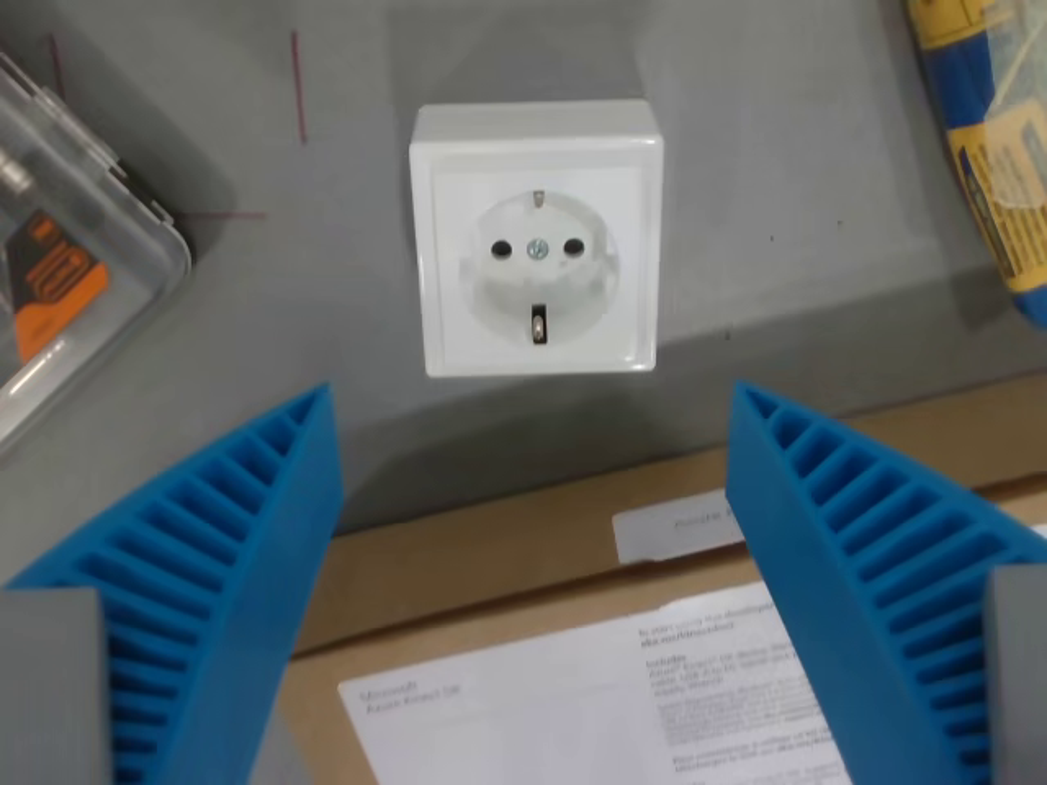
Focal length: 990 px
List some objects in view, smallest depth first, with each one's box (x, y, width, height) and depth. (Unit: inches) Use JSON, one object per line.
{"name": "yellow and blue package", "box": [908, 0, 139, 329], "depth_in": 9.7}
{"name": "white power socket", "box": [411, 100, 252, 276], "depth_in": 10.0}
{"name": "clear plastic case", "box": [0, 54, 191, 397], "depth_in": 10.6}
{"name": "brown cardboard box", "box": [278, 482, 769, 303], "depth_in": 11.4}
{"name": "brown cardboard box", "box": [296, 375, 751, 279], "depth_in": 11.9}

